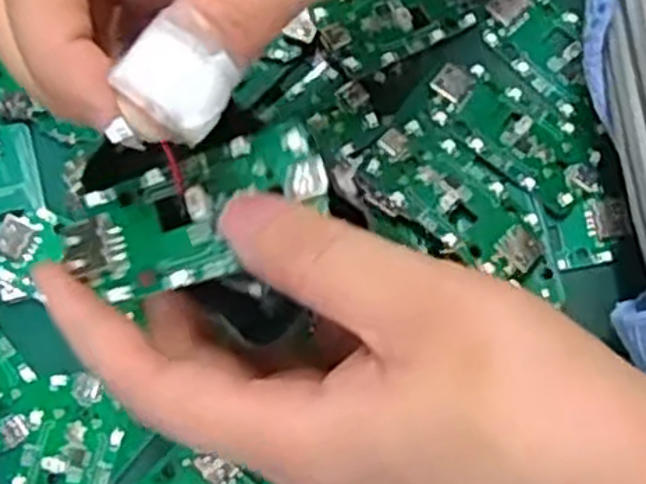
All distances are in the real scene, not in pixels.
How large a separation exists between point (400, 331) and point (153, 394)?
5.6 cm

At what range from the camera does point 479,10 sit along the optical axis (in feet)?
1.076

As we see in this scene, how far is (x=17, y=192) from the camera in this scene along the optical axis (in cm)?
31.5

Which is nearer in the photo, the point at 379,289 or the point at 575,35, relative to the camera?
the point at 379,289

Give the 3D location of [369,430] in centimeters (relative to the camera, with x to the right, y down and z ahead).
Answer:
(0.9, 3.7, 17.4)

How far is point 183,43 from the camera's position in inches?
7.37

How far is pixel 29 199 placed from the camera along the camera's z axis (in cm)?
31.4

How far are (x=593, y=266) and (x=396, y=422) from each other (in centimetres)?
15.3

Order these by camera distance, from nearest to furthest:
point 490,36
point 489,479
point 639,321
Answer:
1. point 489,479
2. point 639,321
3. point 490,36

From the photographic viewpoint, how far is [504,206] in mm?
301

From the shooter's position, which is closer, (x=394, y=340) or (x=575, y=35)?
(x=394, y=340)

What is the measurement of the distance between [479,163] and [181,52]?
145mm

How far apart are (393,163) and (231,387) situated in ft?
0.433

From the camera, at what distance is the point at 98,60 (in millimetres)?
188

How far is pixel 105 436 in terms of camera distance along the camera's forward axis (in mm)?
289

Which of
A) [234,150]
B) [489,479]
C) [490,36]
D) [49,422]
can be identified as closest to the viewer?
[489,479]

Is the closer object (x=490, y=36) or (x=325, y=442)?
(x=325, y=442)

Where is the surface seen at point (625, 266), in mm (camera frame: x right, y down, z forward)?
(102, 8, 299)

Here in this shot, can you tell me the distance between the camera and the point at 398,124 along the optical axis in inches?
12.03

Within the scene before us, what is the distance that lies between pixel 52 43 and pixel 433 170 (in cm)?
15.0

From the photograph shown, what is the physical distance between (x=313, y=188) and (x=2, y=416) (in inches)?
6.09

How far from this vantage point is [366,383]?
182 mm

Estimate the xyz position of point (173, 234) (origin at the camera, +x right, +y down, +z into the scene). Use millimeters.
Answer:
(-36, -2, 215)
